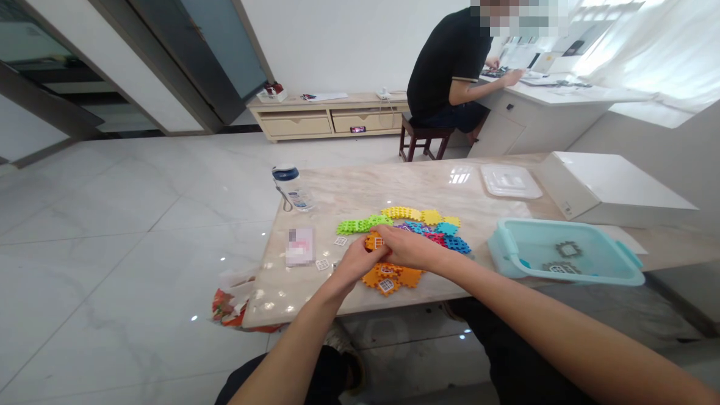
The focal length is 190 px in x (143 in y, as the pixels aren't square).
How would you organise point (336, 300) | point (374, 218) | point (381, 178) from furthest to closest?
point (381, 178) > point (374, 218) > point (336, 300)

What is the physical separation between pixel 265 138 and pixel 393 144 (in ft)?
4.08

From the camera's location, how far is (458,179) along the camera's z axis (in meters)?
0.75

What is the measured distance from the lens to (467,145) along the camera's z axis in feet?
4.99

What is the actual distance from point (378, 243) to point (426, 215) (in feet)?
0.96

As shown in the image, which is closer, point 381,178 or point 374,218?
point 374,218

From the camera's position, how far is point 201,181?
160.2cm

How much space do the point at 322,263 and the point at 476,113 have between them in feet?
4.89

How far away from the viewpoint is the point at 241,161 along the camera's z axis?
67.23 inches

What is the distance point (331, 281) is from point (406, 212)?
384mm

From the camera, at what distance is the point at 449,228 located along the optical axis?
550 millimetres

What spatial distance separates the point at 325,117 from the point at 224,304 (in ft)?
5.88

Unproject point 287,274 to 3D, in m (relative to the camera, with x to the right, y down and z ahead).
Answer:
(-0.186, 0.248, 0.527)

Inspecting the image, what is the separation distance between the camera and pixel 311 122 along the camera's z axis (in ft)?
5.76

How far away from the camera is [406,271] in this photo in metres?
0.47

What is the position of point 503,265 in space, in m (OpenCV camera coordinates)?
(0.332, 0.193, 0.415)

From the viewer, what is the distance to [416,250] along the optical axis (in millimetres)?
312

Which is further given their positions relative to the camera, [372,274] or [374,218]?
[374,218]

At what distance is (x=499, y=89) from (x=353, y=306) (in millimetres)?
1325

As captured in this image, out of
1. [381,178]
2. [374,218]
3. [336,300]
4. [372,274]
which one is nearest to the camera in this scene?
[336,300]

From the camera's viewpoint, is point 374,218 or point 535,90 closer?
point 374,218

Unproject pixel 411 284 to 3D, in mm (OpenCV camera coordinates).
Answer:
(127, 265, 459)

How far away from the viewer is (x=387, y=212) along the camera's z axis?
2.077ft
